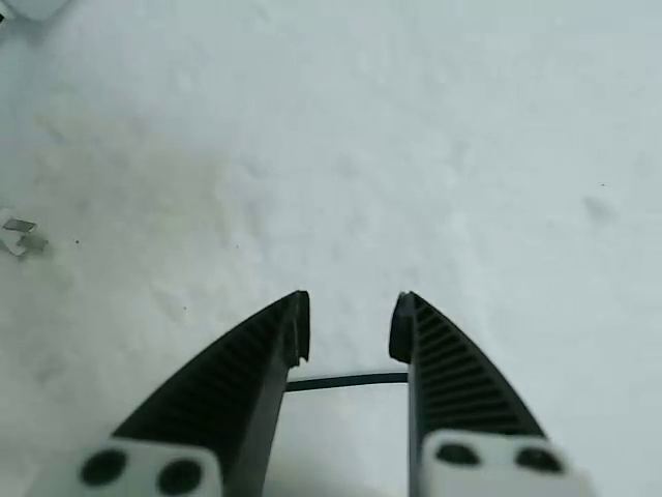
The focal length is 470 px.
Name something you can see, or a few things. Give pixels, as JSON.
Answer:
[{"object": "thin black cable", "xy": [347, 380]}]

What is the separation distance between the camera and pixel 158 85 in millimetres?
226

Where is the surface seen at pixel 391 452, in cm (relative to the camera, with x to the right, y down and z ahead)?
(3.7, 11.8, 26.4)

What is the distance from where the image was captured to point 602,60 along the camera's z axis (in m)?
0.204

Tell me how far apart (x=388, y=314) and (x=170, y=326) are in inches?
4.69

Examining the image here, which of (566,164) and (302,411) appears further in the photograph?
(302,411)

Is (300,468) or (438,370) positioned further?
(300,468)

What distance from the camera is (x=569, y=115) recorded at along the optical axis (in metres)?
0.211

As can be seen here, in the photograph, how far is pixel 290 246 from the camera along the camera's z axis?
240 mm

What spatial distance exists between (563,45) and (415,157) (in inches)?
3.06

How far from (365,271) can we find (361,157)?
0.058m

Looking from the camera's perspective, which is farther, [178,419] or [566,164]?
[566,164]

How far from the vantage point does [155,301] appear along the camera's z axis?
0.836ft

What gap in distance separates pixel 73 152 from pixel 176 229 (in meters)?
0.063

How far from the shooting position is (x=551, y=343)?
0.238 m

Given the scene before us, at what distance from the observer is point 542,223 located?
22.4cm

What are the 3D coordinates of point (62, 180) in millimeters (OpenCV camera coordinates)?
(-134, -31, 241)

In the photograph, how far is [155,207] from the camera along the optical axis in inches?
9.48
